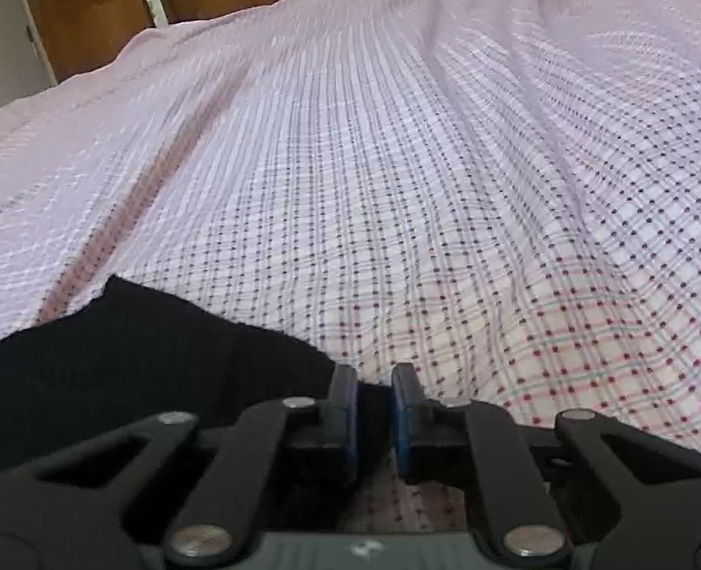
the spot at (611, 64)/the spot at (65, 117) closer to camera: spot at (611, 64)
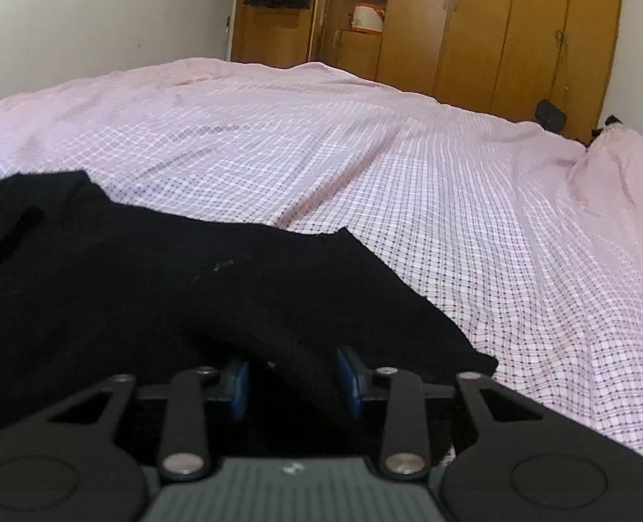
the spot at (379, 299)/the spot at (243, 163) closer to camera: spot at (379, 299)
